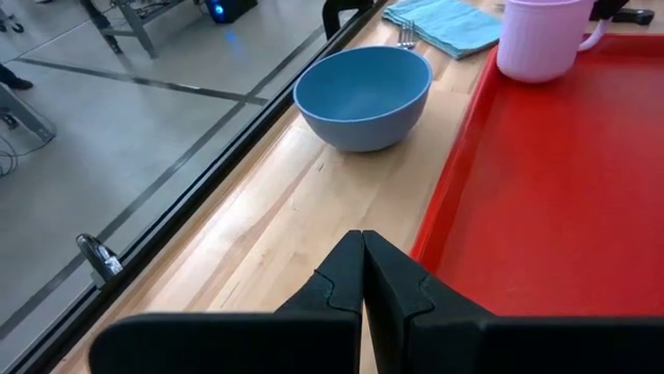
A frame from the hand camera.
Between the tray at [541, 240] and the blue bowl at [360, 91], the object the gripper's fingertips would have to travel farther to reach is the blue bowl.
As seen in the photo, from the pink mug the gripper is off to the left.
The pink mug is the target; the vertical direction the blue bowl at [360, 91] needs to travel in the image is up.
